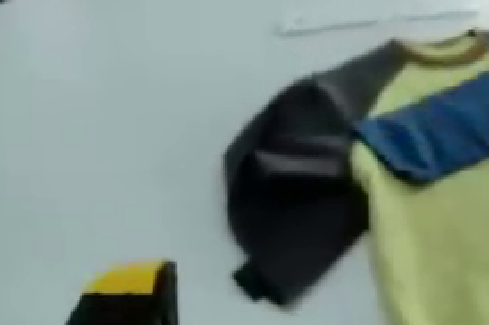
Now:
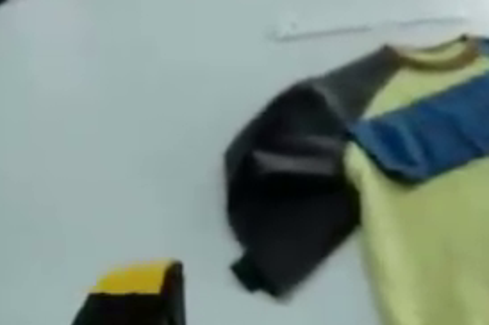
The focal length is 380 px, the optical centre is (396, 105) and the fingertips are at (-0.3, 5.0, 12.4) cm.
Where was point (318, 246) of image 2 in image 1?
[325, 252]
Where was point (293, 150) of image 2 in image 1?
[297, 151]
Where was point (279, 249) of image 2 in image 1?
[284, 255]
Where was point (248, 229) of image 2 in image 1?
[252, 234]
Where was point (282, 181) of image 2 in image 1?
[287, 183]
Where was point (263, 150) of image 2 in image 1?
[265, 151]
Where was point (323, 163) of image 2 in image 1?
[330, 164]
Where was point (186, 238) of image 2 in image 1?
[186, 240]
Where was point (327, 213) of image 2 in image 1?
[334, 216]
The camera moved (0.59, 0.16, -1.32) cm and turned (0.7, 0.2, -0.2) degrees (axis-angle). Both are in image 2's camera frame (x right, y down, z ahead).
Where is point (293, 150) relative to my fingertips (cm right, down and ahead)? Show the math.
In image 1: (297, 151)
Lens distortion: small
With the camera's turn undone = (297, 151) rotated by (-0.7, -0.2, 0.2) degrees = (295, 155)
Shift in y = 155 - 150 = 5 px, too small to triangulate
Estimated depth: about 31.2 cm
Right of the camera: about -8.7 cm
Down from the camera: about 3.8 cm
From the fingertips = (right, down, depth) - fingertips = (-8.7, 3.8, 31.2) - (-0.3, 5.0, 12.4) = (-8.4, -1.2, 18.8) cm
Would closing now pinch that exact spot? no
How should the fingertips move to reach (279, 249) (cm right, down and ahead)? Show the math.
In image 1: (284, 255)
Lens distortion: too large to triangulate
Estimated depth: about 24.3 cm
Right of the camera: about -8.2 cm
Down from the camera: about 10.0 cm
From the fingertips = (right, down, depth) - fingertips = (-8.2, 10.0, 24.3) - (-0.3, 5.0, 12.4) = (-7.9, 5.0, 11.9) cm
Would closing now pinch that exact spot? no
